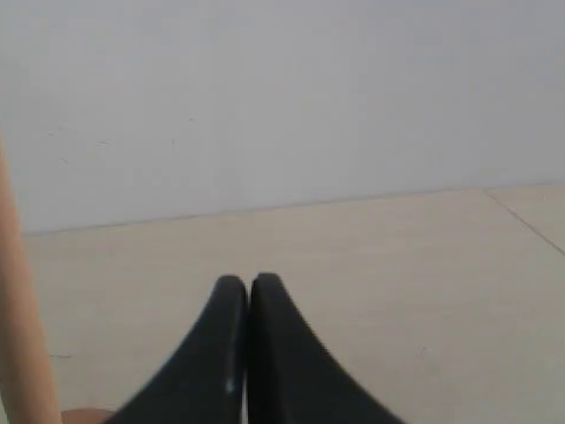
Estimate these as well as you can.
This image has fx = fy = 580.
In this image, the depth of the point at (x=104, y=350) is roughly 48.3 cm.
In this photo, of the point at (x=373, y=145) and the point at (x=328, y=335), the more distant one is the point at (x=373, y=145).
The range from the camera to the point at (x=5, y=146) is 63.2 cm.
